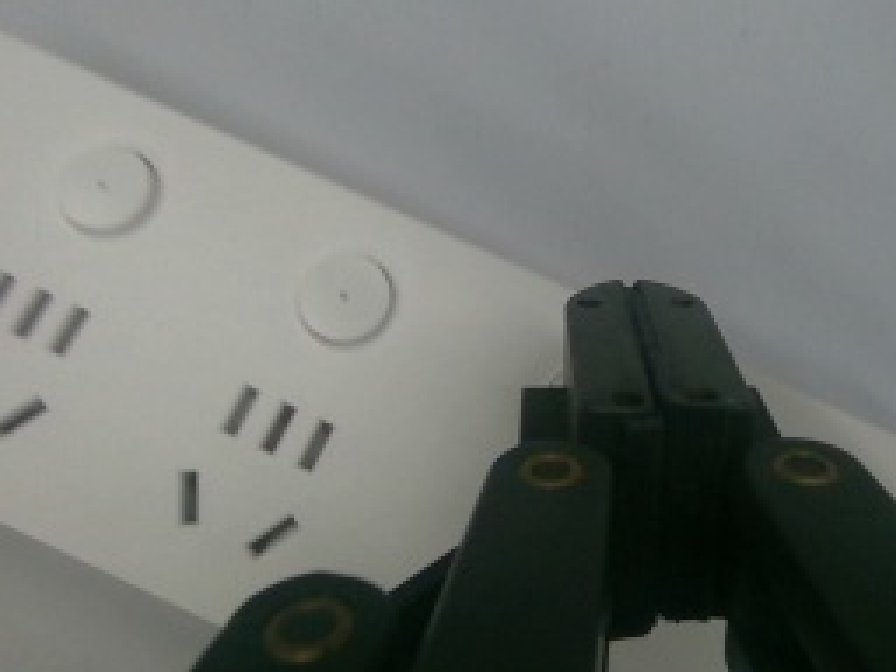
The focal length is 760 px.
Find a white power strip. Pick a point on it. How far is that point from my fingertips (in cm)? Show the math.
Where the fingertips would meet: at (604, 355), depth ~ 11.2 cm
White power strip: at (145, 341), depth ~ 11.5 cm
Forward = object depth - fingertip depth = 11.5 - 11.2 = 0.3 cm
Right of the fingertips ~ -6.9 cm
Down from the fingertips ~ -0.2 cm
Straight-line distance = sqrt(forward**2 + right**2 + down**2) = sqrt(0.3**2 + (-6.9)**2 + (-0.2)**2) = 6.9 cm
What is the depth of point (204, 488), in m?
0.111
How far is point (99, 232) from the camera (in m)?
0.117
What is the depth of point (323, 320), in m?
0.116
